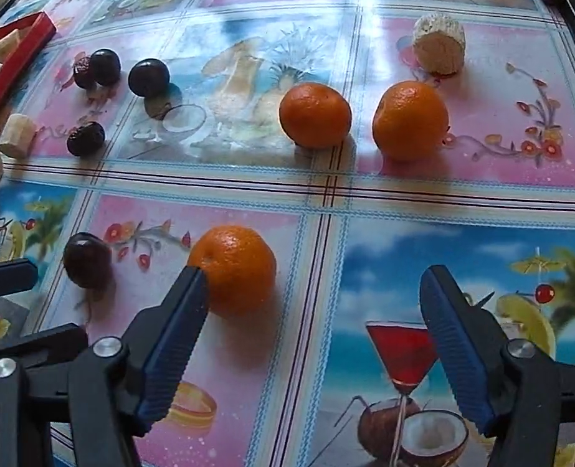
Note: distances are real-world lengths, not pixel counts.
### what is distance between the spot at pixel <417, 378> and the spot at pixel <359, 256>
0.056 meters.

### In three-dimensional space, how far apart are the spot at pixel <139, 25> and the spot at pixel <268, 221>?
0.233 meters.

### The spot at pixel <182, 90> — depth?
0.228 meters.

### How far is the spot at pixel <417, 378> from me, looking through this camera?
0.133 meters.

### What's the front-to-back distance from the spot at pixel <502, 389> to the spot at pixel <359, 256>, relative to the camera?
0.093 meters.

